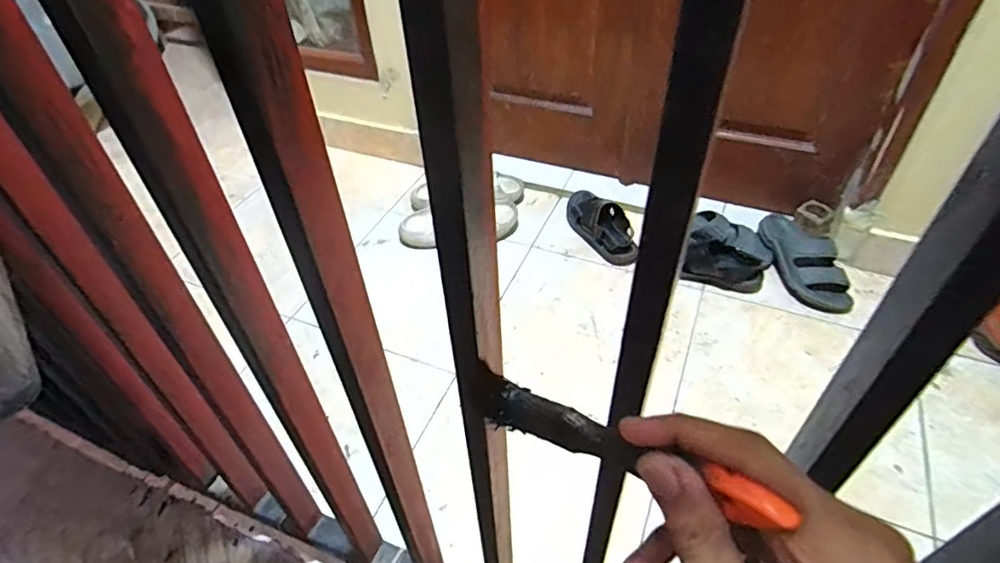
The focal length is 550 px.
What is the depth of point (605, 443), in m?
0.242
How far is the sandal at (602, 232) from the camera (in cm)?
130.9
